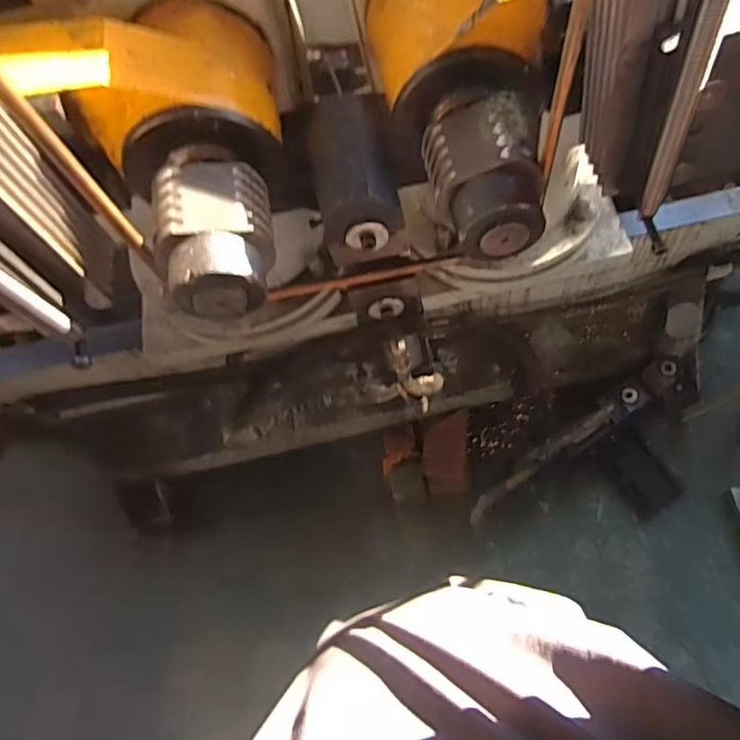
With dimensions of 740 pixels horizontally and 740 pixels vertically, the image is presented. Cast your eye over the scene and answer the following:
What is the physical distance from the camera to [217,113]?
0.480 m

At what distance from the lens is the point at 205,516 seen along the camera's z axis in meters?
1.758

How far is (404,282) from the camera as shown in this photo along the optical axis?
21.81 inches

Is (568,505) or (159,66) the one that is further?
(568,505)

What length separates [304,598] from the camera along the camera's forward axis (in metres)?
1.786

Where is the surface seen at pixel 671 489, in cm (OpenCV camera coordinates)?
(74.6, 29.5, 137.0)

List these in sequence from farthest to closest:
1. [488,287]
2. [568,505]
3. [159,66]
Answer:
[568,505] → [488,287] → [159,66]

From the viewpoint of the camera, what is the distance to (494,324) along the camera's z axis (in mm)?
1317

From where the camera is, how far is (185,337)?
3.531 ft

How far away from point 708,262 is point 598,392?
0.414 m

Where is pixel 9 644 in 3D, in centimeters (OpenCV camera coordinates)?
(-88.4, 68.8, 164.9)

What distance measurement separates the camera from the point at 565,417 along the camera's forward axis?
145.8cm

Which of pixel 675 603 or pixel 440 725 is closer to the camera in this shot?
pixel 440 725

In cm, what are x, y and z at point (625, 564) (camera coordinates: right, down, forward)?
(64.0, 48.5, 140.4)

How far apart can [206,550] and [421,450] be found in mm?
704

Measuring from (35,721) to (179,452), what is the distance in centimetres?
79.4

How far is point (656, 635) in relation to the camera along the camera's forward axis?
134.6 cm

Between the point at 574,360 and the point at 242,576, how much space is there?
3.672 feet

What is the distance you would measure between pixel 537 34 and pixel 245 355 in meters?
0.903

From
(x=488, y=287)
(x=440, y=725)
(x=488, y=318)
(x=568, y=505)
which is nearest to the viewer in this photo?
(x=440, y=725)

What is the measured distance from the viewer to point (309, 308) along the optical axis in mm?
1032

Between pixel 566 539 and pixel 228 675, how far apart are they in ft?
3.333

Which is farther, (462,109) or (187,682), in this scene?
(187,682)
